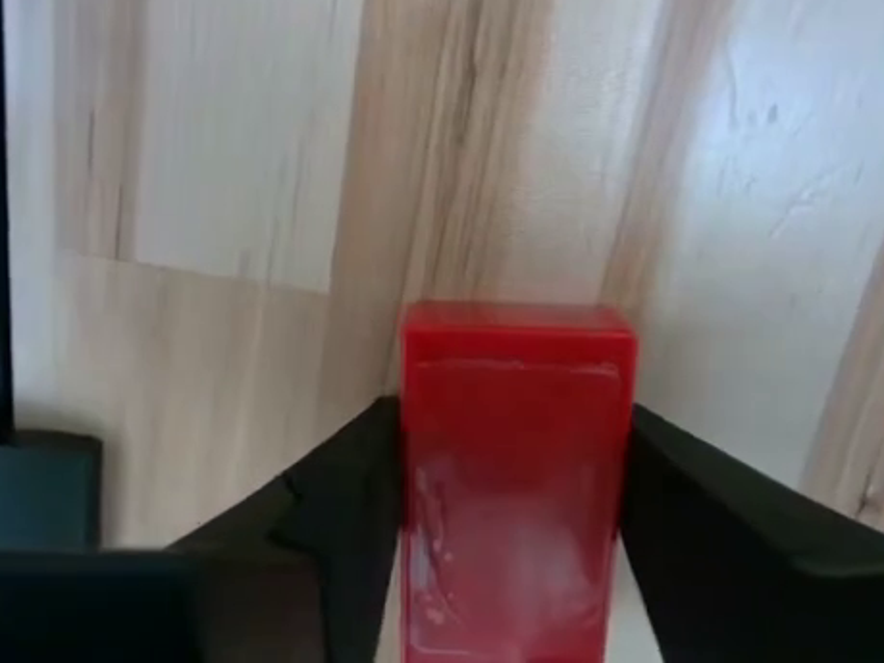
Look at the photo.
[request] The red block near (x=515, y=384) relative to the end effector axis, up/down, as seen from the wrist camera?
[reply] Up by 0.7 inches
